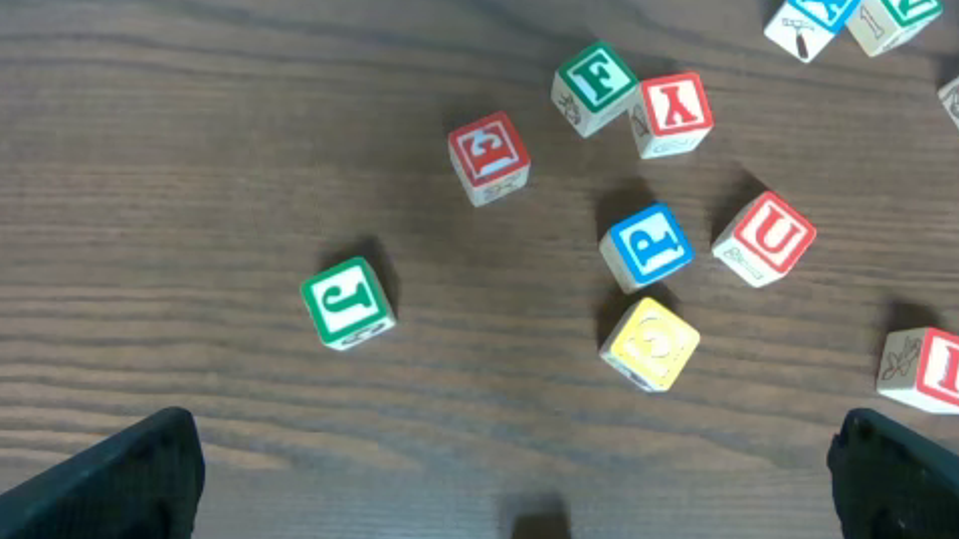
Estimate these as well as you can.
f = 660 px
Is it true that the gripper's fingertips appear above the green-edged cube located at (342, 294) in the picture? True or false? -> False.
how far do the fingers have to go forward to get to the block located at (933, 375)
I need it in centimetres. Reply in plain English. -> About 15.4 centimetres.
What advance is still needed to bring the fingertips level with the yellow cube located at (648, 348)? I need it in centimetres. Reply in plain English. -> About 15.8 centimetres, forward only.
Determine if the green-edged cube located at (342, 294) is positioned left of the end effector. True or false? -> true
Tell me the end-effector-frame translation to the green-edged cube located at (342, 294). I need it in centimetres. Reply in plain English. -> It's 7.3 centimetres left, 8.3 centimetres down and 16.9 centimetres forward.
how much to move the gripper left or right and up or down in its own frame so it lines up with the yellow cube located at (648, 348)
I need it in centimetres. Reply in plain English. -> Aligning the claw with the yellow cube located at (648, 348) in the gripper's own frame takes 6.0 centimetres right and 10.4 centimetres down.
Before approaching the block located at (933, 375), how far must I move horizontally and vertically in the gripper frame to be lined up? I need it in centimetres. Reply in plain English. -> To line the gripper up with the block located at (933, 375) in its own frame, it should move 18.6 centimetres right and 11.6 centimetres down.
